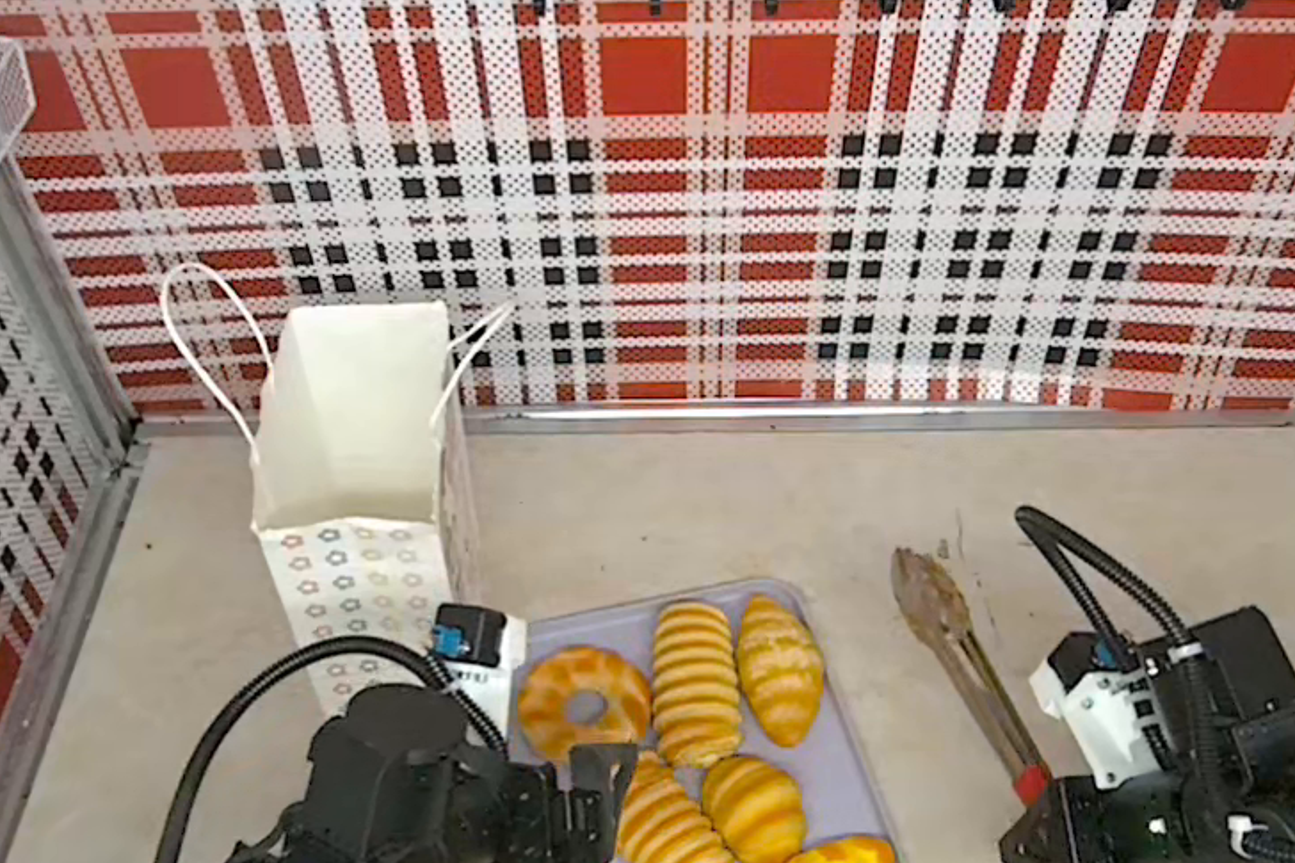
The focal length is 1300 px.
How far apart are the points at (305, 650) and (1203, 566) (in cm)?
81.3
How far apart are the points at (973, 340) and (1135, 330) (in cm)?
14.7
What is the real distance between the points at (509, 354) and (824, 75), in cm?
40.7
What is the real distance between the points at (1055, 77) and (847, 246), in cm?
22.3
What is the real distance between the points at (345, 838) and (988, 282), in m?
0.83
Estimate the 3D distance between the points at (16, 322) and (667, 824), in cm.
70.7
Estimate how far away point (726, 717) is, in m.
0.99
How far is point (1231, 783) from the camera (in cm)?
63.8
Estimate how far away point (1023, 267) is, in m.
1.17
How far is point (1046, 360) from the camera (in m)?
1.25
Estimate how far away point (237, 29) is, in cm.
97.0
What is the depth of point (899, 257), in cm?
116.6
